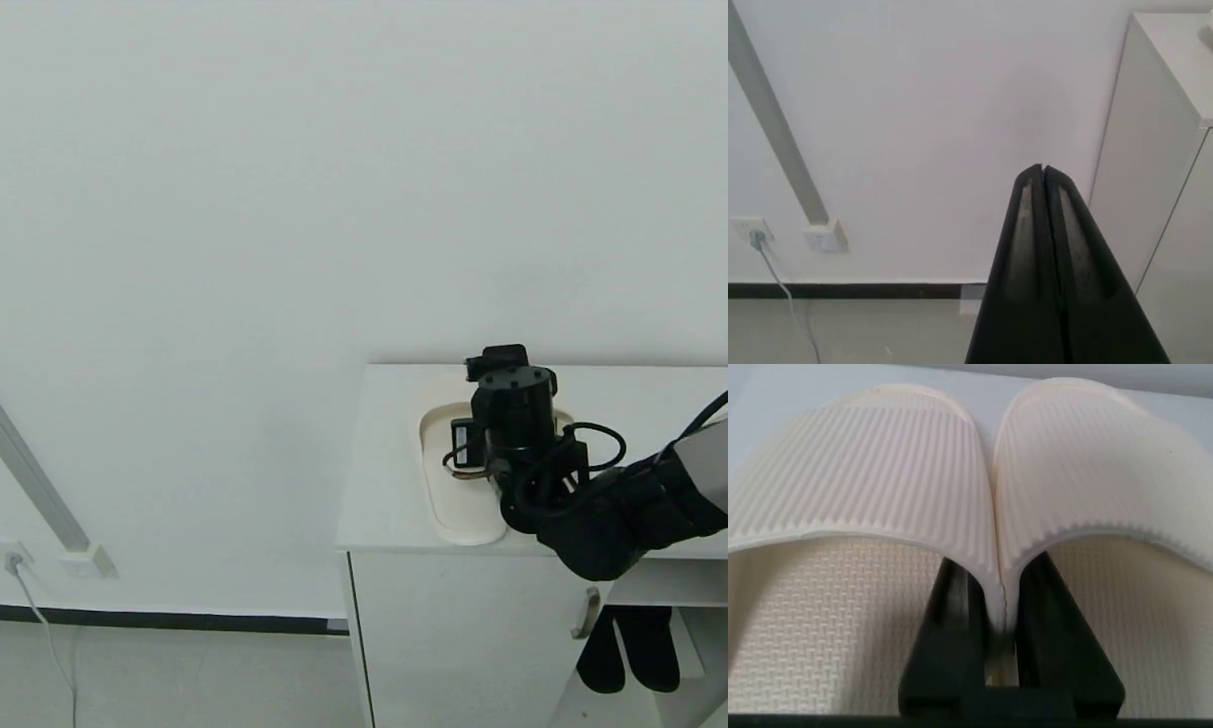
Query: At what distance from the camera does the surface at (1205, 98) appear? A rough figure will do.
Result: Approx. 339 mm
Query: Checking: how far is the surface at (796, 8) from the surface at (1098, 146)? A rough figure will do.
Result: Approx. 488 mm
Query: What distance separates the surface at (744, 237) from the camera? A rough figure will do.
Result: Approx. 887 mm
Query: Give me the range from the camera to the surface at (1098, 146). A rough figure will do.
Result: Approx. 664 mm
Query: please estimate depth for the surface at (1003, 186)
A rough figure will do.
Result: Approx. 738 mm
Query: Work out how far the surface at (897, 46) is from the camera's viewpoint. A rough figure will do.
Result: Approx. 571 mm
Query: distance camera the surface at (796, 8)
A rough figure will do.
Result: Approx. 549 mm
